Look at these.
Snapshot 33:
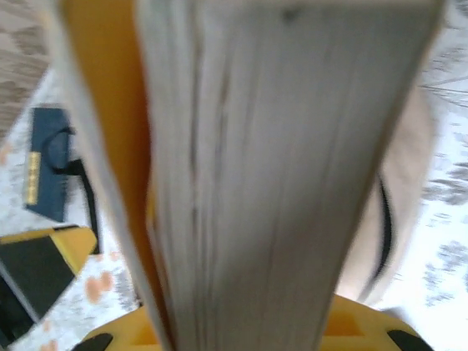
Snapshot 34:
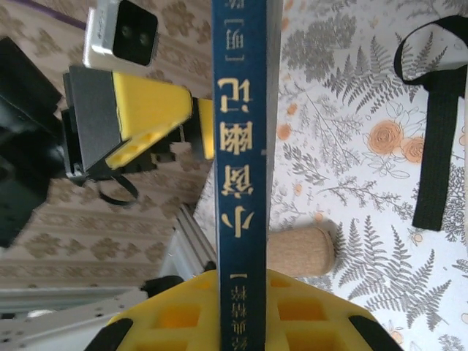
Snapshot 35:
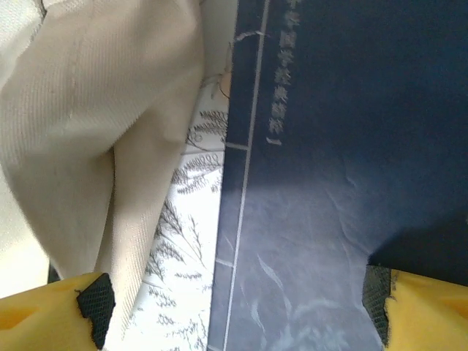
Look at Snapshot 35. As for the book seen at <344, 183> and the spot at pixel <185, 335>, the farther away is the spot at pixel <185, 335>.
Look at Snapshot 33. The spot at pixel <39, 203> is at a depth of 0.57 metres.
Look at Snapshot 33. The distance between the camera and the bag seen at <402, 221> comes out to 0.24 metres.
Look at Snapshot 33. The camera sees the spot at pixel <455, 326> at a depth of 0.22 metres.
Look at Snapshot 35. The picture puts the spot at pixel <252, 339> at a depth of 0.12 metres.
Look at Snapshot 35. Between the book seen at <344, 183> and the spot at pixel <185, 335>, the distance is 0.12 metres.
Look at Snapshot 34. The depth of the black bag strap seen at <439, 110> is 0.28 metres.
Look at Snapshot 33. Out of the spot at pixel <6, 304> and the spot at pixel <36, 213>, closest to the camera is the spot at pixel <6, 304>.
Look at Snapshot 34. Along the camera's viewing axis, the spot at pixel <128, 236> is 0.73 metres out.
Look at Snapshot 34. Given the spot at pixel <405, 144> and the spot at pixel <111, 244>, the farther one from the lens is the spot at pixel <111, 244>.
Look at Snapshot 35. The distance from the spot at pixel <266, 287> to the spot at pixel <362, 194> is 0.05 metres.
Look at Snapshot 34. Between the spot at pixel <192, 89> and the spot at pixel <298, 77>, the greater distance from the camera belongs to the spot at pixel <192, 89>.
